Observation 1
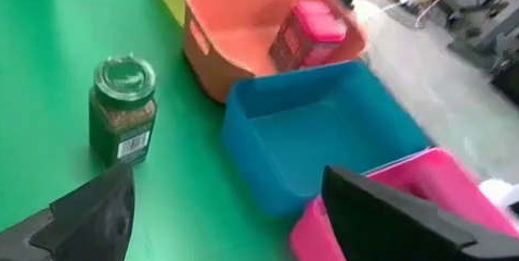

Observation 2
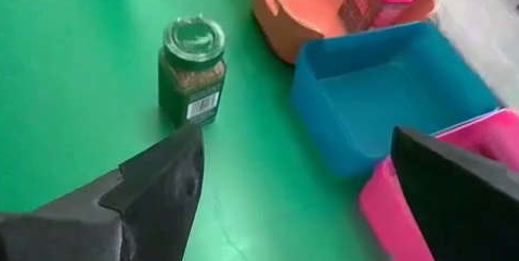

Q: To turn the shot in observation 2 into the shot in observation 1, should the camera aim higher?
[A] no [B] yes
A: B
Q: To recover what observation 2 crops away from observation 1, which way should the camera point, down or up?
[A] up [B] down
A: A
